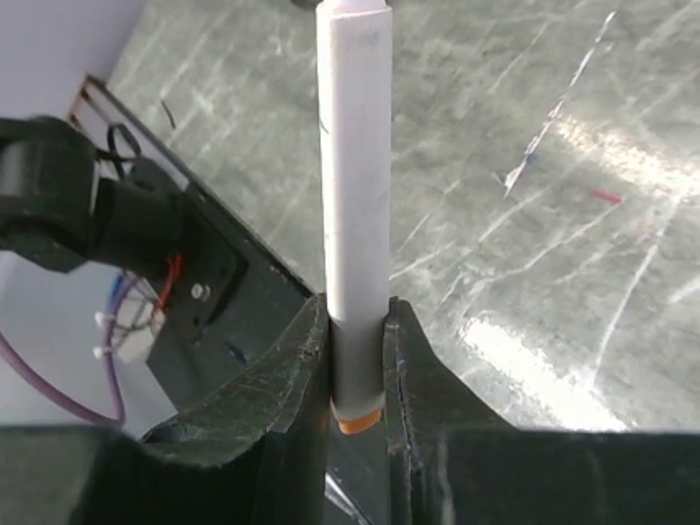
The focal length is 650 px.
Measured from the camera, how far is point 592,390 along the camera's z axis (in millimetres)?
270

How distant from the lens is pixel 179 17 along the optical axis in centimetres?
60.7

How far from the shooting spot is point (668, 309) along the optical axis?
0.838 ft

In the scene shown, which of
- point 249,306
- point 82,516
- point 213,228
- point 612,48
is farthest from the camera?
point 213,228

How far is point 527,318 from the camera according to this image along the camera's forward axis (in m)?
0.30

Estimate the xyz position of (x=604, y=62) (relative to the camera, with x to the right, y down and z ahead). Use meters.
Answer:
(0.122, -0.096, 0.298)

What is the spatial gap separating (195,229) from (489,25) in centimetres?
25.9

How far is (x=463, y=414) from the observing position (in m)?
0.08

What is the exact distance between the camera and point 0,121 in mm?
400

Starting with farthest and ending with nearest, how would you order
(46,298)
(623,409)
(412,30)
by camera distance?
1. (46,298)
2. (412,30)
3. (623,409)

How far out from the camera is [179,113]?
1.844ft

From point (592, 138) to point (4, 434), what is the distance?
298 mm

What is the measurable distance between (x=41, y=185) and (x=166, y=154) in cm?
16.7

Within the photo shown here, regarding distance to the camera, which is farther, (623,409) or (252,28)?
(252,28)

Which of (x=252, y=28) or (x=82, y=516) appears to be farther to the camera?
(x=252, y=28)

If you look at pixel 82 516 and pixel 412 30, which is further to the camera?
pixel 412 30

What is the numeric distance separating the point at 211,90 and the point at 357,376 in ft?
1.48

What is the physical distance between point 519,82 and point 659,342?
0.15m

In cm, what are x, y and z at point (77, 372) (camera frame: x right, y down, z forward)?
(-23.5, 9.4, 57.0)

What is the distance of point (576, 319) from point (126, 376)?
364 millimetres

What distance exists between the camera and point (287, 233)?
0.43 meters

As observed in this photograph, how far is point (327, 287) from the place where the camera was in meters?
0.13

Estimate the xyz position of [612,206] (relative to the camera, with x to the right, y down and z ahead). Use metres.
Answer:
(0.117, -0.025, 0.280)
